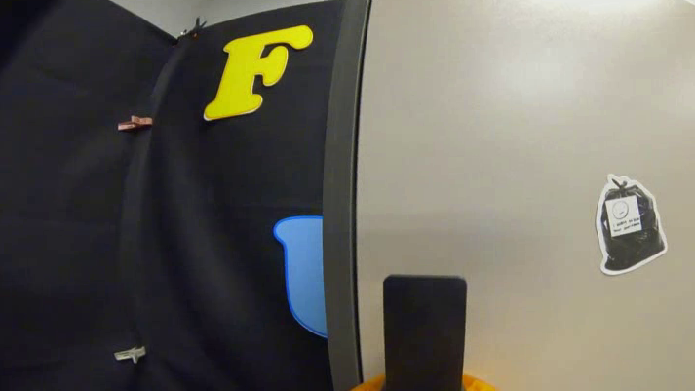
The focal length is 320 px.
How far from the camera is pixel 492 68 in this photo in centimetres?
12.6

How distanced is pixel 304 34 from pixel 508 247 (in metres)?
0.712

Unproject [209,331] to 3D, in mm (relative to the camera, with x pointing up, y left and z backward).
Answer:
(-329, 338, -607)

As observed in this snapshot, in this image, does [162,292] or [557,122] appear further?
[162,292]

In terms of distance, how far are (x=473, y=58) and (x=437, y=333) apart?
138 mm

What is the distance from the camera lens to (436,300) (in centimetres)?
9.1

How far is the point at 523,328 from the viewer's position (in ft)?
0.343

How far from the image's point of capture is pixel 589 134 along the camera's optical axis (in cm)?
10.8

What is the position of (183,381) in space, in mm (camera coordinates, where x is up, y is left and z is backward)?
(-491, 455, -577)

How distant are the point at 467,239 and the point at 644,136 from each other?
0.111 m

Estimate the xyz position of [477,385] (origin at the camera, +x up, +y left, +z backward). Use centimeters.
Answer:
(-8.8, -4.9, -9.7)

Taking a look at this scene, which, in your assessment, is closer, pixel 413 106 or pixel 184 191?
pixel 413 106

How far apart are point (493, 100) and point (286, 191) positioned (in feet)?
1.544

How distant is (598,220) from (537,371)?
0.273ft

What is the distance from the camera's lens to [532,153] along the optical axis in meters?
0.115

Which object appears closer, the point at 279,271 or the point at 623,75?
the point at 623,75

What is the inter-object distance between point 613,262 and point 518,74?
0.109 metres

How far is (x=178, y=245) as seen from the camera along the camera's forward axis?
25.10 inches

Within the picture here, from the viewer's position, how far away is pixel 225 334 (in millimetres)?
598

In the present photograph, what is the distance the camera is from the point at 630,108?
0.102 metres

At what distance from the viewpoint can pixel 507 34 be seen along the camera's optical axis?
127 millimetres
